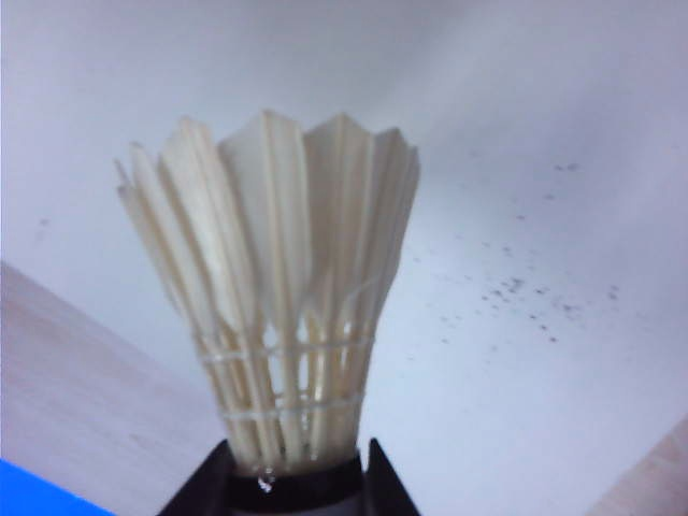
Q1. Determine whether the point at 208,208 is positioned farther from the camera than the point at 575,244. (Y/N)
A1. N.

Q2. how far is the point at 208,208 from the point at 81,101 in real life
A2. 11.6 centimeters.

Q3. How much distance separates the camera from the point at 473,452?
A3. 20.8 centimeters.

